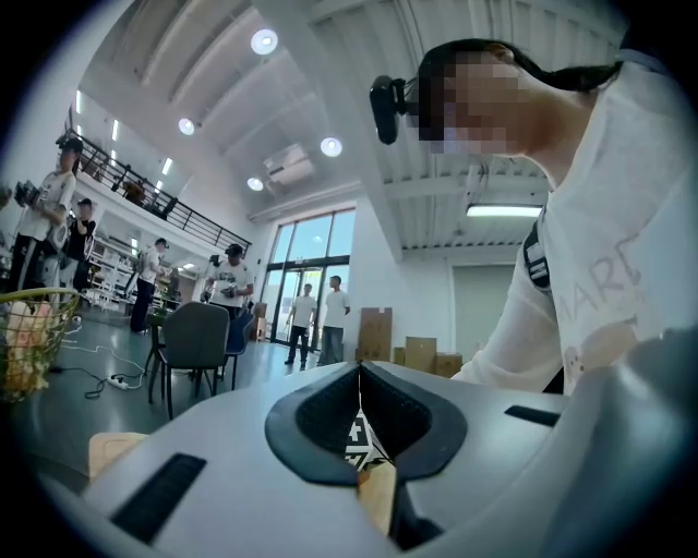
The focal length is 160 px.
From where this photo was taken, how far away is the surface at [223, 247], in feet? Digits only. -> 15.9
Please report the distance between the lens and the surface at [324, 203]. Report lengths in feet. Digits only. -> 15.9
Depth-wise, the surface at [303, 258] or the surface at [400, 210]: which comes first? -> surface at [400, 210]
